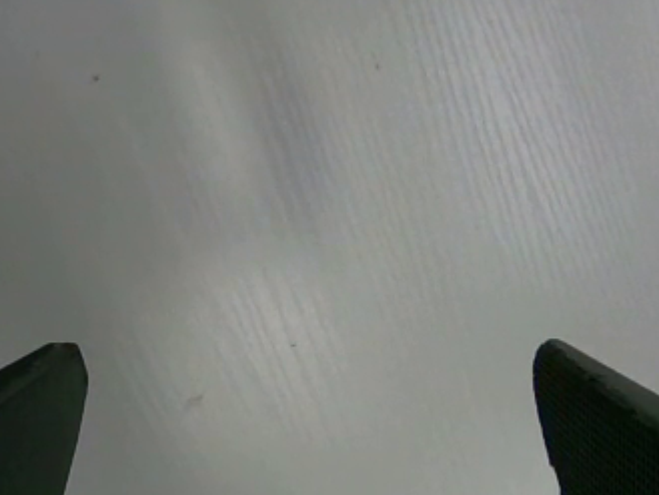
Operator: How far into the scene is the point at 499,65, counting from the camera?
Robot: 25.8 centimeters
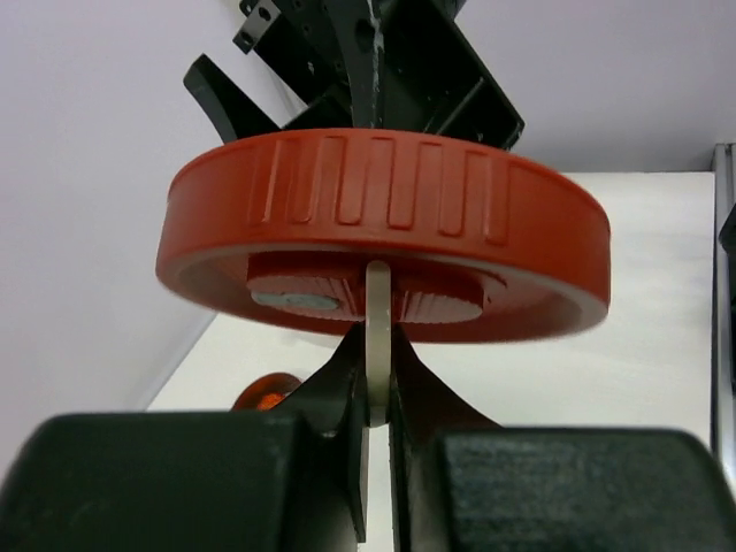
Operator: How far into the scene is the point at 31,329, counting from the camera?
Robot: 55.4 centimeters
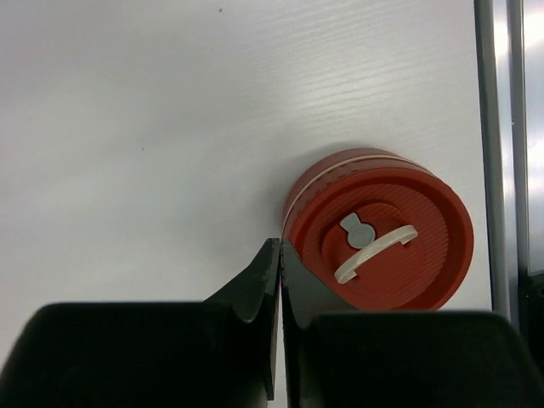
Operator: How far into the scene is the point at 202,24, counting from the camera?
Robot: 20.8 centimeters
